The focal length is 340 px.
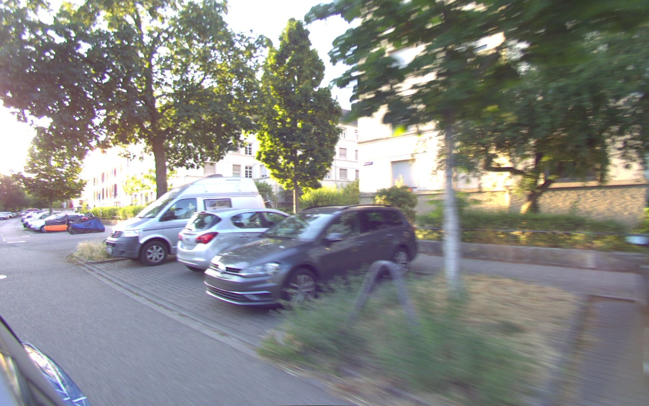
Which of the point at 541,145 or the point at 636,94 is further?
the point at 541,145

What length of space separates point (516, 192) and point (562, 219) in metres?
6.66

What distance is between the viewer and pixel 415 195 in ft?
49.3

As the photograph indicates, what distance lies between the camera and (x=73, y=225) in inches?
984

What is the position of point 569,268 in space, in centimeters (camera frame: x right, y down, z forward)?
(522, 134, 704)

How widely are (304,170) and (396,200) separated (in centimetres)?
456

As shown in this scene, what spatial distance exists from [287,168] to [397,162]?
6.09 m

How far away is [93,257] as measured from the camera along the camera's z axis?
10538 mm

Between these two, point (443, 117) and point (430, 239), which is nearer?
point (443, 117)

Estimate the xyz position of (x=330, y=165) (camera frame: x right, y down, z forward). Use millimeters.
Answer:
(557, -1776, 17236)

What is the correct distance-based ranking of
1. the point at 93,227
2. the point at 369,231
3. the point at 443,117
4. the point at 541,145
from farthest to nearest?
the point at 93,227 → the point at 541,145 → the point at 369,231 → the point at 443,117

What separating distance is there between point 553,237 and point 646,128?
3805mm

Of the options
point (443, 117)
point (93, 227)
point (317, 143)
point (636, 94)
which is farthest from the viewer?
point (93, 227)

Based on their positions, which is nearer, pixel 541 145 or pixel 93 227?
pixel 541 145

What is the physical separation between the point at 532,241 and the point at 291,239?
20.7 feet

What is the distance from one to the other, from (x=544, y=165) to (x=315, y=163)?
970 cm

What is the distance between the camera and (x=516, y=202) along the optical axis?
13569mm

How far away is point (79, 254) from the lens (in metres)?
13.2

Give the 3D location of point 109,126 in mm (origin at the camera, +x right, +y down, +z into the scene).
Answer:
(-8257, -2899, 13282)

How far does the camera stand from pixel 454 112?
448 centimetres

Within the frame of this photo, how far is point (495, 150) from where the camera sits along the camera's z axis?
29.8ft

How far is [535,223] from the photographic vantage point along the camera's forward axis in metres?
7.87

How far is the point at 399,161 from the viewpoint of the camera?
60.7 ft
